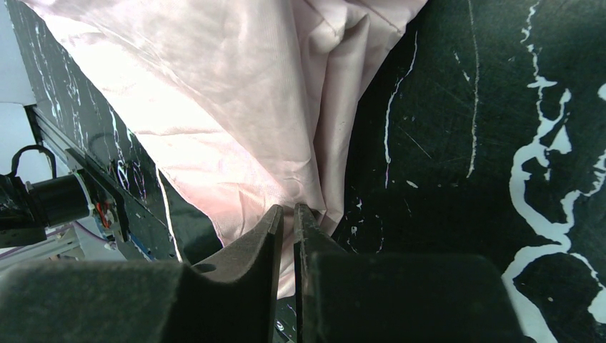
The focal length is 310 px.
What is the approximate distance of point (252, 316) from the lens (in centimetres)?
7.4

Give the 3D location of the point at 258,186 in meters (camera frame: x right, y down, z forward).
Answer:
(-0.019, 0.005, 0.130)

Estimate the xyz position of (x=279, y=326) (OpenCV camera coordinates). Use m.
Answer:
(-0.016, 0.101, 0.204)

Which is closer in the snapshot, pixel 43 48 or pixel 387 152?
pixel 387 152

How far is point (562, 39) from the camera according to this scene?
74 mm

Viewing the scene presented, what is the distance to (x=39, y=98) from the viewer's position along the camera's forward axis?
52.0 cm

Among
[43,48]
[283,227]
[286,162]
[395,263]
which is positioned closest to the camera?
[395,263]

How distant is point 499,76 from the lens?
0.084m

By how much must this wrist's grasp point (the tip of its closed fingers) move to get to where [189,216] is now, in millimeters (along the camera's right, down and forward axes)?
(-84, 16, 98)

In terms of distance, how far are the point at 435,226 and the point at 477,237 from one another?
13 mm

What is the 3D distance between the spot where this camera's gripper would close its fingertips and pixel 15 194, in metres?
0.381

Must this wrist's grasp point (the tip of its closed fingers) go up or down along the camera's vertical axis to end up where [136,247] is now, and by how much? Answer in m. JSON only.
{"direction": "down", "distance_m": 0.072}

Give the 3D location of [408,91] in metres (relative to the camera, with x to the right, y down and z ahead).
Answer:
(0.035, -0.027, 0.102)

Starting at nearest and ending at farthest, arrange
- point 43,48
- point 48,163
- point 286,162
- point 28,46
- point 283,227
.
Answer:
point 286,162, point 283,227, point 43,48, point 28,46, point 48,163

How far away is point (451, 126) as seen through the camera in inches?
3.79

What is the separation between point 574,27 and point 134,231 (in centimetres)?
41.9

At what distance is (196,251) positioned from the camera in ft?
0.857

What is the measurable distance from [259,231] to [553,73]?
0.095 metres

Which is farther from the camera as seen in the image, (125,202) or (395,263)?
(125,202)

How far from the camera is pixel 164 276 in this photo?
0.035 metres

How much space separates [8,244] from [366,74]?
0.449 m

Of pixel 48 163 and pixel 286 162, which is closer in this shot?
pixel 286 162

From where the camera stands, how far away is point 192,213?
241mm

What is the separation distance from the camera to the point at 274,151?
108 mm

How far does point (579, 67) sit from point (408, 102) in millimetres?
43

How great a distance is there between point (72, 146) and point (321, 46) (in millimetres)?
509

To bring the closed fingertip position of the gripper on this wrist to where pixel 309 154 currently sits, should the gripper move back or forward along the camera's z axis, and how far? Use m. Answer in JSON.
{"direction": "back", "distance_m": 0.043}
